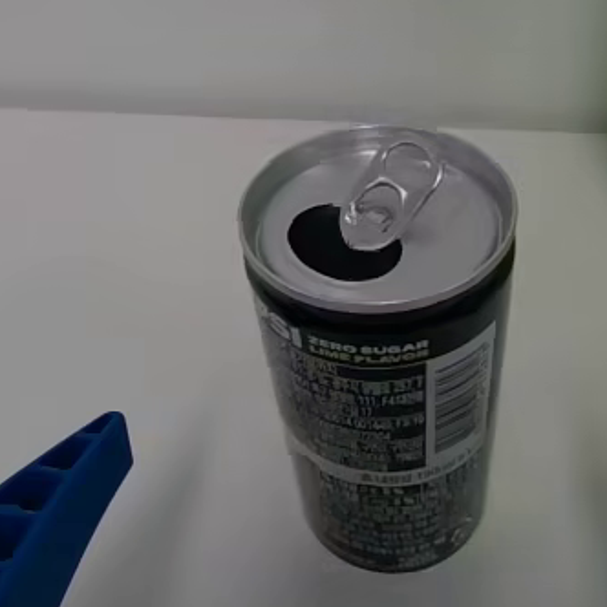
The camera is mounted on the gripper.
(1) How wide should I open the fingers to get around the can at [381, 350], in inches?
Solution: My estimate is 1.9 in.
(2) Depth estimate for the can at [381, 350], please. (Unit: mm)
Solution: Approximately 122 mm.
